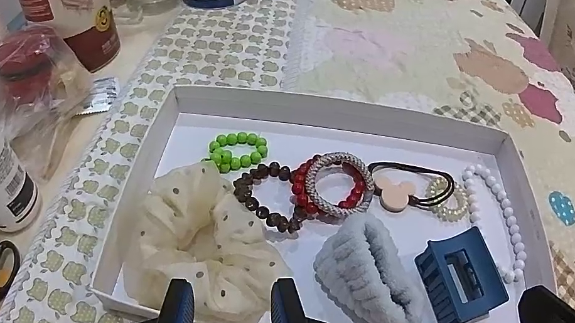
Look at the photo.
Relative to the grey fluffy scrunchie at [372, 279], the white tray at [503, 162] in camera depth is farther.
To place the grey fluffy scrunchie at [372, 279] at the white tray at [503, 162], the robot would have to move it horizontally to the right in the image.
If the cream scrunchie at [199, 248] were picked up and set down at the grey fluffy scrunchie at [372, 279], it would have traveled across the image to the right.
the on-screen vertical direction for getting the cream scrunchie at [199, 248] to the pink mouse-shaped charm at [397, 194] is up
